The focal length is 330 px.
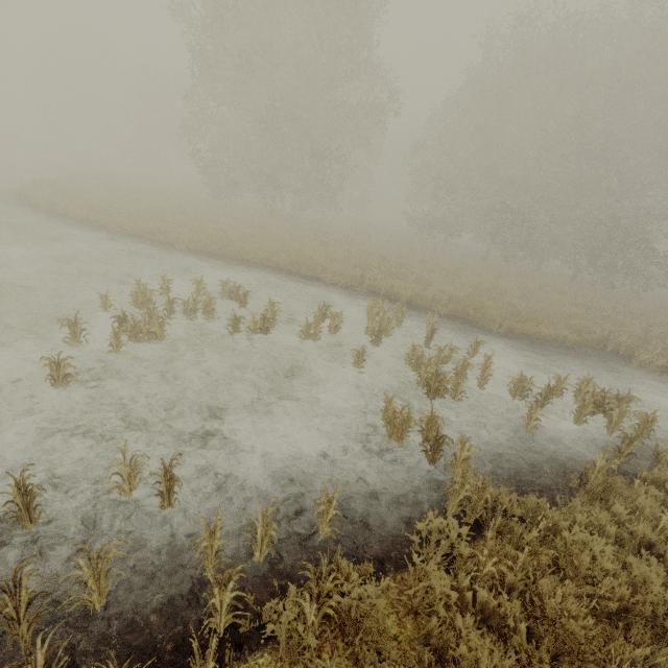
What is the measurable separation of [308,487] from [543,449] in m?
4.77

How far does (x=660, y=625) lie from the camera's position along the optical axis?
3.74 meters

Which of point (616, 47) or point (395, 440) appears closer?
point (395, 440)

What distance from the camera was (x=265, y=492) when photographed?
4.44 m

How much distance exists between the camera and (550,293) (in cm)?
1952

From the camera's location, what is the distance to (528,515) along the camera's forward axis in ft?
15.1

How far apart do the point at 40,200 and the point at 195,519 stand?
19.2 meters

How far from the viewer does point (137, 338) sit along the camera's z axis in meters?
7.07

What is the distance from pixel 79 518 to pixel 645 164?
31073mm

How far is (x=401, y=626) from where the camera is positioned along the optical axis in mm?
3232

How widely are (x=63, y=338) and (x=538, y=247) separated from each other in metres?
28.1

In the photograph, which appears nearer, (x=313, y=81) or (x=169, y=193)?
(x=313, y=81)

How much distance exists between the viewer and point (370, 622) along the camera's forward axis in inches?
112

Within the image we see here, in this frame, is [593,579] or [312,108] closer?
[593,579]

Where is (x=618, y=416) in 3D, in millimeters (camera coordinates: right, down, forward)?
(6104, 1781, 7168)

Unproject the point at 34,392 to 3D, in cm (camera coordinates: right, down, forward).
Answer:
(-489, 96, 546)

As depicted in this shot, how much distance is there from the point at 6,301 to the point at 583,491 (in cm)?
1269

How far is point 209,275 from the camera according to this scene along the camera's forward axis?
12.2 meters

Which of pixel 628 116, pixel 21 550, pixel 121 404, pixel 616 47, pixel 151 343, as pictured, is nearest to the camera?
pixel 21 550

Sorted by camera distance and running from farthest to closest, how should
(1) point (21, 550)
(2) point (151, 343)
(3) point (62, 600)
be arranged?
(2) point (151, 343), (1) point (21, 550), (3) point (62, 600)

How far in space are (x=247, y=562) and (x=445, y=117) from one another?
111 feet

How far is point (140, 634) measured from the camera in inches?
112
